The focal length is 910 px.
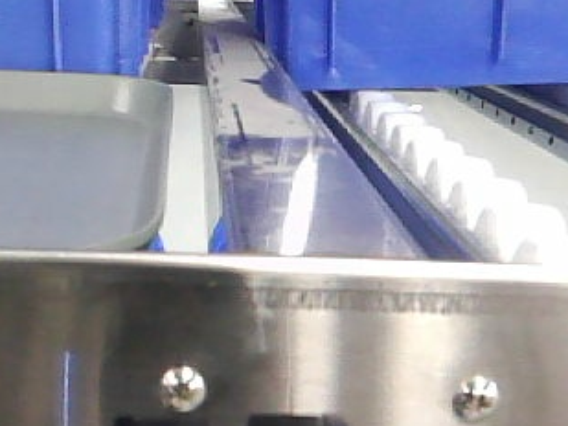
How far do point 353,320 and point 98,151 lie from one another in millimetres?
206

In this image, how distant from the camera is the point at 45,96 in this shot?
399 millimetres

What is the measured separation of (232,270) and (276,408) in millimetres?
30

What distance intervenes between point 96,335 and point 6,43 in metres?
0.271

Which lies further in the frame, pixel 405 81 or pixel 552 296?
pixel 405 81

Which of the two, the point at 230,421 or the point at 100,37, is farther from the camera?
the point at 100,37

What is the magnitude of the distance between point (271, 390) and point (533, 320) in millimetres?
53

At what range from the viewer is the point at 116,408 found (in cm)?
17.4

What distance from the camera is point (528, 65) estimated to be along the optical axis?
59.1 cm

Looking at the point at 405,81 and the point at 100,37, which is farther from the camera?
the point at 405,81

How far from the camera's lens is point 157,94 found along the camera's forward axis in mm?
428

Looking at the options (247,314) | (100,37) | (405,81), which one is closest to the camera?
(247,314)

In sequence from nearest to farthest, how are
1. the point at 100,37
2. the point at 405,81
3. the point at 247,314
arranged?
the point at 247,314, the point at 100,37, the point at 405,81

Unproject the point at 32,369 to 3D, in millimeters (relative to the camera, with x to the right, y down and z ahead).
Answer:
(-49, 31, 173)

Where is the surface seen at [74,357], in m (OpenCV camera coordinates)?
(-0.040, 0.028, 0.173)

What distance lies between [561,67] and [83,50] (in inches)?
12.71

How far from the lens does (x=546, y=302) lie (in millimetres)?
179

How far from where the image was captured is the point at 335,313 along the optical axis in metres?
0.177

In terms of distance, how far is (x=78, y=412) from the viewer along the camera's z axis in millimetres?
176

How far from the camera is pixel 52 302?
17.0 cm

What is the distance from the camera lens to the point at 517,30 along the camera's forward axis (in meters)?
0.582

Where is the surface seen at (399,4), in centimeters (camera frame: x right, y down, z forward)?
(7.0, -12.8, 56.7)

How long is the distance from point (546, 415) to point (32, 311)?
0.341ft
